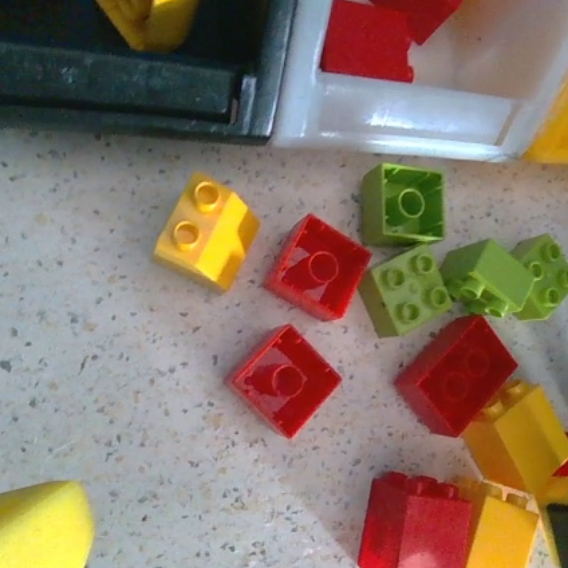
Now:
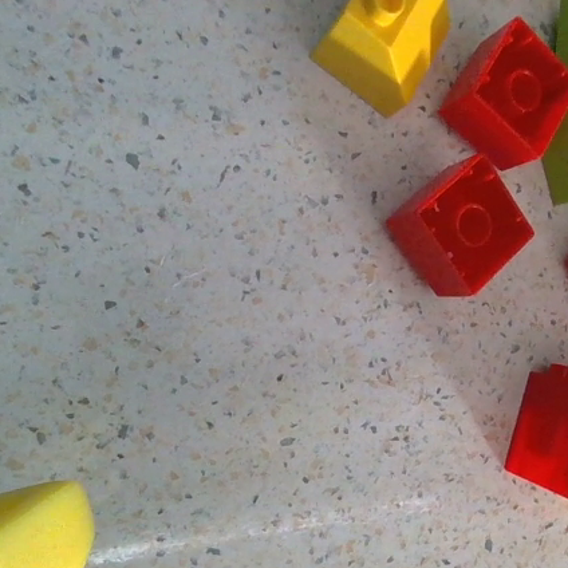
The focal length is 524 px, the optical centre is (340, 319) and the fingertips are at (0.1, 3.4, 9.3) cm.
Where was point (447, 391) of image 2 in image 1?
[296, 507]
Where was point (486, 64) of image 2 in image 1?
[287, 252]
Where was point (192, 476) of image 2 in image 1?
out of view
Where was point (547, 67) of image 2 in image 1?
[340, 246]
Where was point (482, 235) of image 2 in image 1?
[297, 387]
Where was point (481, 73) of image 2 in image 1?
[283, 260]
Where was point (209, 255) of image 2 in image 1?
[76, 429]
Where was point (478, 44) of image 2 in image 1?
[290, 229]
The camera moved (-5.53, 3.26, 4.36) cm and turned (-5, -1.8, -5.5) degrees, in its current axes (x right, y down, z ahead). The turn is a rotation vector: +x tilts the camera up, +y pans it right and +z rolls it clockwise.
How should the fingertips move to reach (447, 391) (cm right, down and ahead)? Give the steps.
In image 1: (296, 507)
Lens distortion: small
With the camera's turn undone = (296, 507) rotated by (5, 1.8, 5.5) degrees = (298, 452)
Parallax in x = 298 − 447 = -149 px
Pixels from centre = 298 − 340 = -42 px
Depth = (focal length × move right − pixels from centre × move ahead) / parallax = (524 × (-5.53) − (-42) × 4.36) / (-149) = (-2897.72 − (-183.12)) / (-149) = -2714.6 / (-149) = 18.2 cm
Right of the camera = (x − centre x) × depth / focal length = (447 − 340) × 18.2 / 524 = 3.7 cm
Down from the camera = (y − centre y) × depth / focal length = (391 − 319) × 18.2 / 524 = 2.5 cm
Offset = (right, down, depth) − fingertips = (3.7, 2.5, 18.2) − (0.1, 3.4, 9.3) = (3.6, -0.9, 8.9) cm
Between the fingers? no
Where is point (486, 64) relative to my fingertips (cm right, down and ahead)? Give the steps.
In image 1: (287, 252)
Lens distortion: small
With the camera's turn undone = (287, 252) rotated by (5, 1.8, 5.5) degrees = (312, 201)
Parallax in x = 312 − 486 = -174 px
Pixels from centre = 312 − 340 = -28 px
Depth = (focal length × move right − pixels from centre × move ahead) / parallax = (524 × (-5.53) − (-28) × 4.36) / (-174) = (-2897.72 − (-122.08)) / (-174) = -2775.64 / (-174) = 16.0 cm
Right of the camera = (x − centre x) × depth / focal length = (486 − 340) × 16.0 / 524 = 4.5 cm
Down from the camera = (y − centre y) × depth / focal length = (64 − 319) × 16.0 / 524 = -7.8 cm
Offset = (right, down, depth) − fingertips = (4.5, -7.8, 16.0) − (0.1, 3.4, 9.3) = (4.4, -11.2, 6.7) cm
Between the fingers? no
